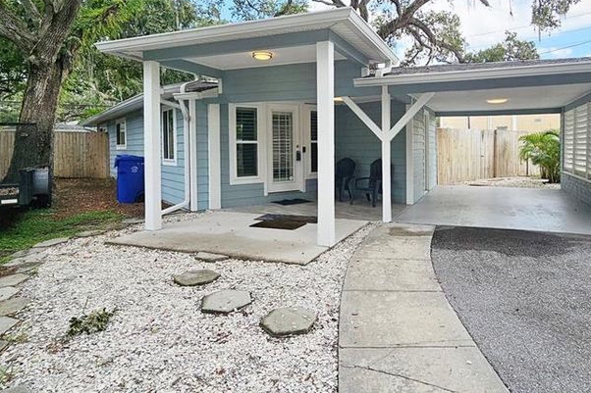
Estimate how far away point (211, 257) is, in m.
4.256
